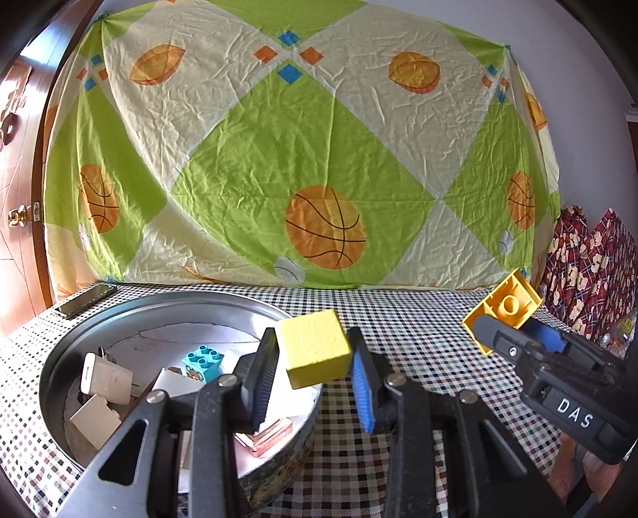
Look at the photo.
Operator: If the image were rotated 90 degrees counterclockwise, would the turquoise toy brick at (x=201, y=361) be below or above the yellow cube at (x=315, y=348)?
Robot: below
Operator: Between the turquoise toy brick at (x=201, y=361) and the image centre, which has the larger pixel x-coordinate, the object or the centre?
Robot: the centre
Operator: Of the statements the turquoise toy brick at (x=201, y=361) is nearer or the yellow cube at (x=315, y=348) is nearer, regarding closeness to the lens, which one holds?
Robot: the yellow cube is nearer
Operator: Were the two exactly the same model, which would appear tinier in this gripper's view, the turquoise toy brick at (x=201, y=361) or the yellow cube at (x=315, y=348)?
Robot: the turquoise toy brick
